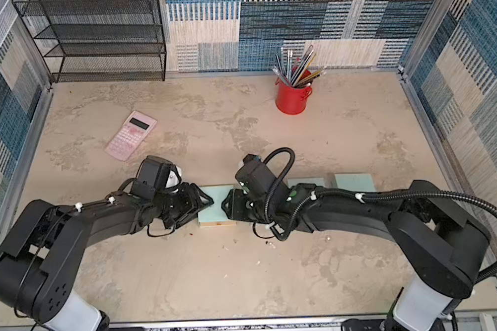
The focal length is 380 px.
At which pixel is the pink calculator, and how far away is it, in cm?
(137, 126), 108.1 cm
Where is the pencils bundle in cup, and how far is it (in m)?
(297, 73), 1.090 m
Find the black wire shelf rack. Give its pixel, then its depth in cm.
(88, 22), 110.1 cm
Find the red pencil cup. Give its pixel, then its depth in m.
(291, 100), 1.112 m
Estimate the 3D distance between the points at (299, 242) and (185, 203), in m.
0.289
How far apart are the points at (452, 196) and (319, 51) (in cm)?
81.9
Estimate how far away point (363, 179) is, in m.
0.955
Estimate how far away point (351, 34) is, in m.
1.170
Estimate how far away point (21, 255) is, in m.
0.468
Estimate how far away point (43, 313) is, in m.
0.440
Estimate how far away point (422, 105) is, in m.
1.194
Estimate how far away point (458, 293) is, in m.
0.465
